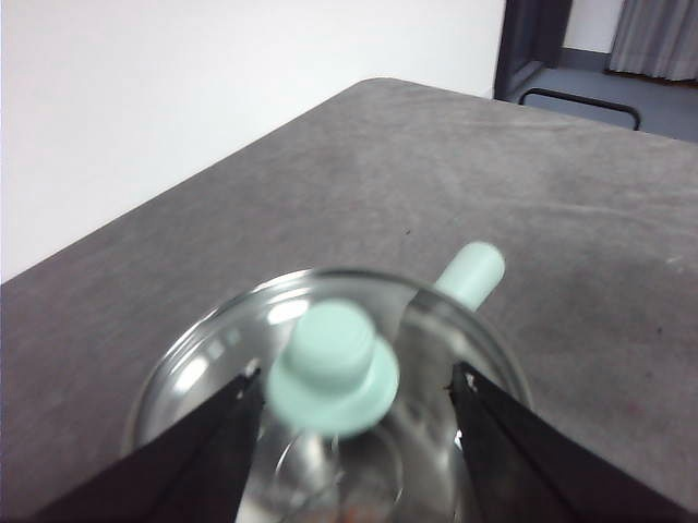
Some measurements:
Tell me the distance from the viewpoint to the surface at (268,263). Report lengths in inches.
Maybe 19.4 in.

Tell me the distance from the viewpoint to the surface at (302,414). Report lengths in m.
Roughly 0.181 m from the viewpoint.

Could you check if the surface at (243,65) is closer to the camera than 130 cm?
Yes

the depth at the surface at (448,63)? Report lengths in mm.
It's roughly 1115 mm from the lens.

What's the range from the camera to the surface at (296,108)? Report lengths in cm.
About 74.3 cm from the camera.

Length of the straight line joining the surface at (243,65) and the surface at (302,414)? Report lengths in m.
Roughly 0.562 m in a straight line.

